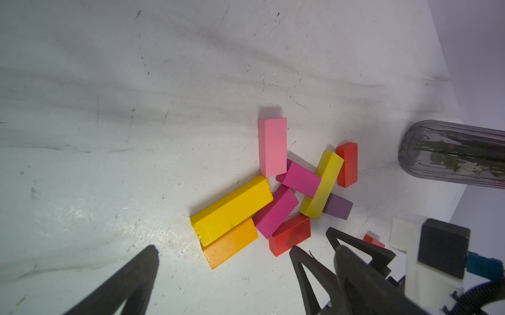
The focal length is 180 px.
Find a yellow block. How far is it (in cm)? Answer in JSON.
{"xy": [235, 207], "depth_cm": 18.6}
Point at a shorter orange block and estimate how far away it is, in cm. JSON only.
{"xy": [242, 234], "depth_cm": 19.6}
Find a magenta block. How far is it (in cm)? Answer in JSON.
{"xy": [269, 218], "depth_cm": 20.9}
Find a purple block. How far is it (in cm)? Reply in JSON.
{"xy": [337, 208], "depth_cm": 26.5}
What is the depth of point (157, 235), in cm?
17.1
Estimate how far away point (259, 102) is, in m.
0.190
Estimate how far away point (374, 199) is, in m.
0.333
